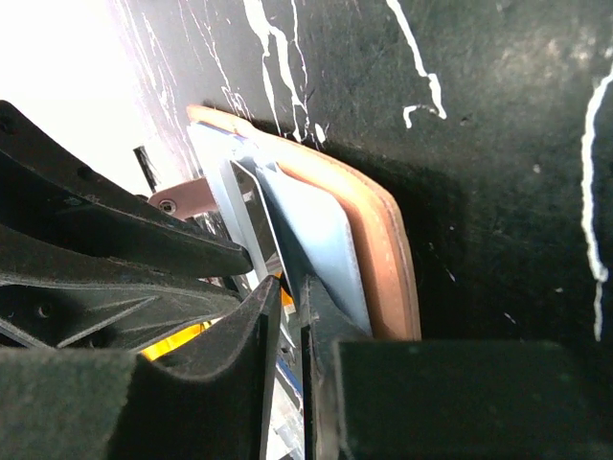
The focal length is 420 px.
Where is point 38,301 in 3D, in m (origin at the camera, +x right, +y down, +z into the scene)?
(-0.109, 0.029, 0.168)

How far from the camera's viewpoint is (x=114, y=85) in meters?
0.589

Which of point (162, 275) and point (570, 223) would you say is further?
point (162, 275)

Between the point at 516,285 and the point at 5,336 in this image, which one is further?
the point at 5,336

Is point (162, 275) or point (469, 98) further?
point (162, 275)

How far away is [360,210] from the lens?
8.8 centimetres

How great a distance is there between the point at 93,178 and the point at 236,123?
74mm

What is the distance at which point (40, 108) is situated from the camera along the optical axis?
0.595m

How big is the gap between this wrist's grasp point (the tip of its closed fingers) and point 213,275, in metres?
0.060

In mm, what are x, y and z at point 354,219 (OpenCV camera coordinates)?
(11, -2, 92)

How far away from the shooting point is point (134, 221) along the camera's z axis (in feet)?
0.578

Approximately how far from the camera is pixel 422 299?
94mm

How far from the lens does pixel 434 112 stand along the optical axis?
6.6cm

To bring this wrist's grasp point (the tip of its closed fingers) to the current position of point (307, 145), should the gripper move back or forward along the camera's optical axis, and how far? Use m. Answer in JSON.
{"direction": "back", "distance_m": 0.037}

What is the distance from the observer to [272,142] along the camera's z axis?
0.119 m

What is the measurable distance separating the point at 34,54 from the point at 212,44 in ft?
1.851

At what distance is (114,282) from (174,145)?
0.189m

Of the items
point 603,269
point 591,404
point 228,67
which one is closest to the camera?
point 591,404

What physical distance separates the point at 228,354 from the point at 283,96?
0.228 feet

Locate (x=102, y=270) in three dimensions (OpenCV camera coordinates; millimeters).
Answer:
(-78, 16, 158)

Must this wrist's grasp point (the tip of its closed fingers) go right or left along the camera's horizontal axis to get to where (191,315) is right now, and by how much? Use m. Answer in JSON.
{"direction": "left", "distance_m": 0.044}

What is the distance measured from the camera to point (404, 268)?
0.086 metres

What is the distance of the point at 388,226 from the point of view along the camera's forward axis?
0.272 ft

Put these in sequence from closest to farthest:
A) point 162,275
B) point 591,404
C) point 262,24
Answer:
point 591,404 < point 262,24 < point 162,275

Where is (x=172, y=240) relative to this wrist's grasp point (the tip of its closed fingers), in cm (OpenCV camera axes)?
(-5.2, -1.5, 3.3)

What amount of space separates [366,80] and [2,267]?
5.34 inches

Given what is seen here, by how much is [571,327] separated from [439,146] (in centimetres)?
3.4
